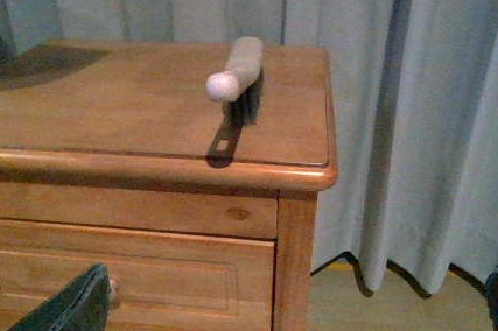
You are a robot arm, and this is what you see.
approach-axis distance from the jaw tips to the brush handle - 30 cm
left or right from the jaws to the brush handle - Left
